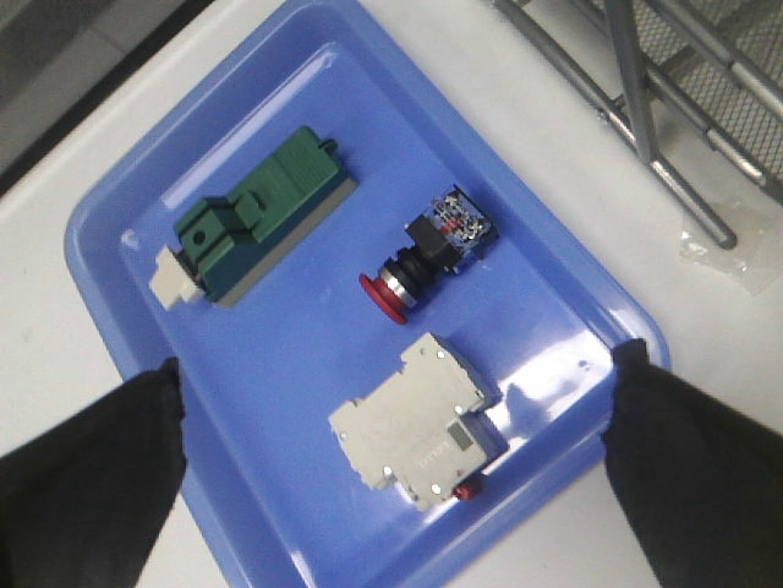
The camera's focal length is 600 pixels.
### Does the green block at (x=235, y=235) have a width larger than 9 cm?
no

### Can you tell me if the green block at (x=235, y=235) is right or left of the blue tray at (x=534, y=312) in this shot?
left

